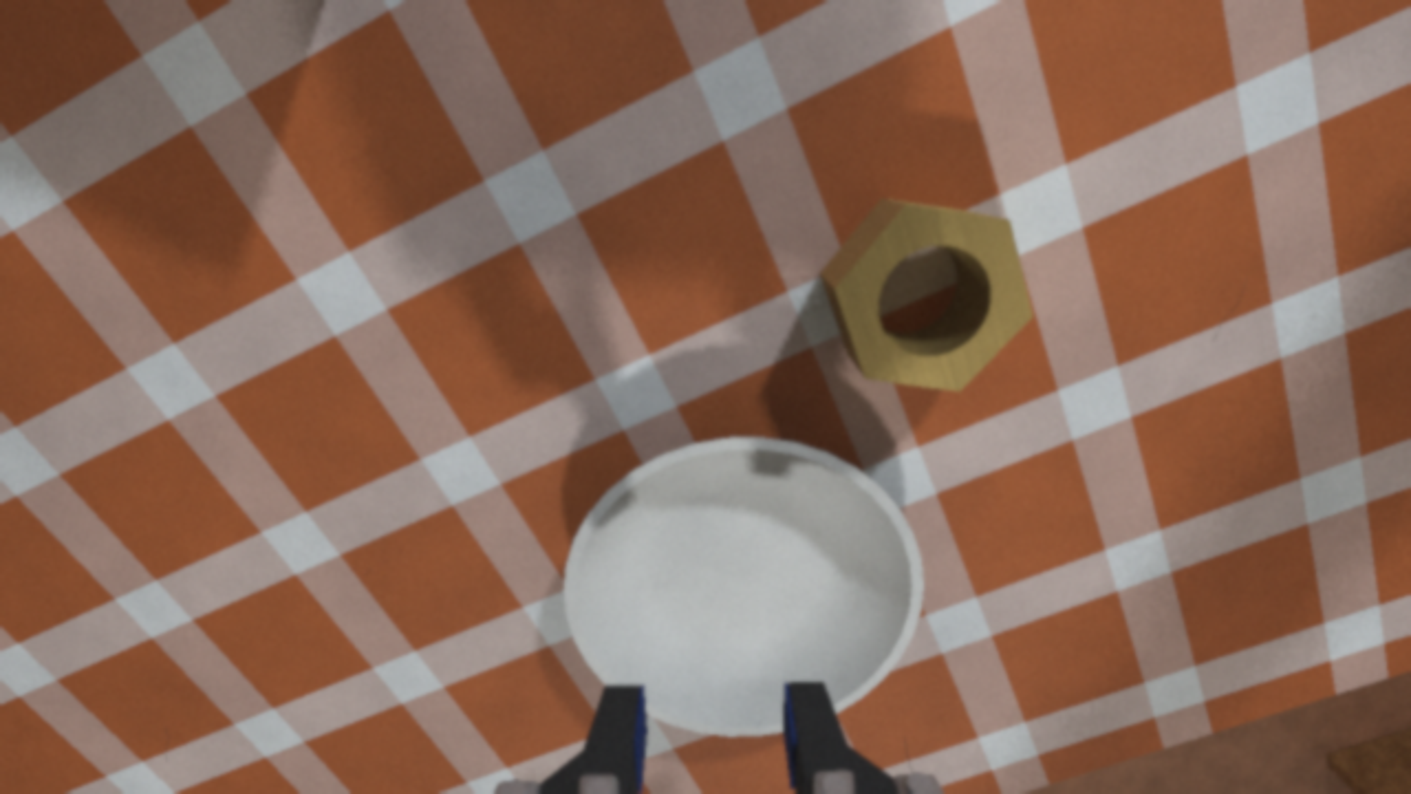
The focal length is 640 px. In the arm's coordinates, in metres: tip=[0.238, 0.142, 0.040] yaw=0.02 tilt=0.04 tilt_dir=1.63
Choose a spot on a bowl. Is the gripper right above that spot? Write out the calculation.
Bowl: pixel (744, 583)
Going straight down, the gripper lands at: (712, 576)
Gap right in the picture ≈ 0.009 m
Gap up in the picture ≈ -0.003 m
Picture right, in the arm's axes = (cos(yaw), sin(yaw)) = (cos(0.02), sin(0.02)) = (1.000, 0.020)
Picture up, in the arm's axes = (-sin(yaw), cos(yaw)) = (-0.020, 1.000)
Move = gap right × picture right + gap up × picture up = 0.009 × (1.000, 0.020) + (-0.003) × (-0.020, 1.000) = (0.009, -0.003) m
Target = tip + move = (0.238, 0.142) + (0.009, -0.003) = (0.247, 0.139) m
Distance to move = √(0.009² + (-0.003)²) = 0.009 m
Lined up (within 0.02 m)? 0.009 < 0.02, so yes
